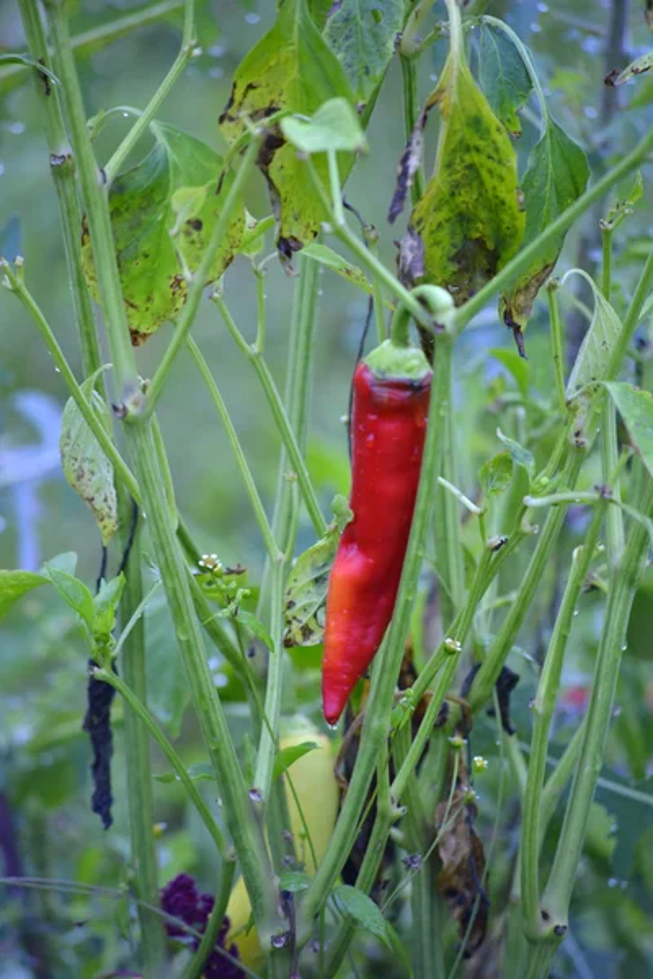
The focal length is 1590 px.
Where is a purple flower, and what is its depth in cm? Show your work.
Position in the image: (198, 921)
Opposite edges: (170, 881), (232, 978)
Apparent size = √((232 − 170)² + (978 − 881)²) = 115 px
True size ≈ 4.5 cm
Depth = focal length × true size / apparent size = 1590 × 4.5 / 115 = 62.2 cm
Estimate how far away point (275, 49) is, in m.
0.489
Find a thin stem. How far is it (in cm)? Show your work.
Position in the image: (141, 769)
Opposite edges: (128, 501), (151, 978)
Apparent size = √((151 − 128)² + (978 − 501)²) = 478 px
True size ≈ 17.9 cm
Depth = focal length × true size / apparent size = 1590 × 17.9 / 478 = 59.5 cm
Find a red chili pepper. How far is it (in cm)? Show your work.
Position in the image: (374, 514)
Opposite edges: (332, 723), (404, 348)
Apparent size = √((404 − 332)² + (723 − 348)²) = 382 px
True size ≈ 12.2 cm
Depth = focal length × true size / apparent size = 1590 × 12.2 / 382 = 50.8 cm
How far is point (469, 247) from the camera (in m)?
0.511
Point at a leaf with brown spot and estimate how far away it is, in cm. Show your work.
Position in the image: (469, 188)
Opposite edges: (462, 51), (469, 296)
Apparent size = √((469 − 462)² + (296 − 51)²) = 245 px
True size ≈ 7.8 cm
Depth = focal length × true size / apparent size = 1590 × 7.8 / 245 = 50.6 cm
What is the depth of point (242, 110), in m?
0.494
